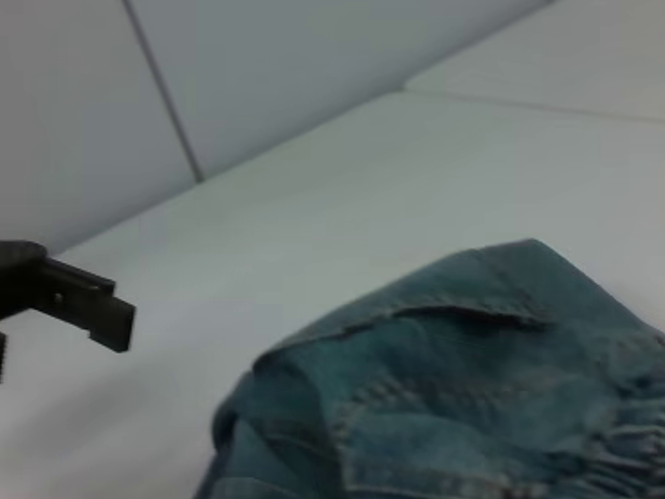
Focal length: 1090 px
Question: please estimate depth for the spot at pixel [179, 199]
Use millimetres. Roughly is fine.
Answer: 903

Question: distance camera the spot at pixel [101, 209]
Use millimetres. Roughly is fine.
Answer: 891

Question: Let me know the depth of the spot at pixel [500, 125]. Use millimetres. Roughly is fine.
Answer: 790

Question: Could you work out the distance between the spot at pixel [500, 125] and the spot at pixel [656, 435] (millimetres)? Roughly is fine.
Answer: 441

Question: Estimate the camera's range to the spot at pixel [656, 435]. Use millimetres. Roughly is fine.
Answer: 376

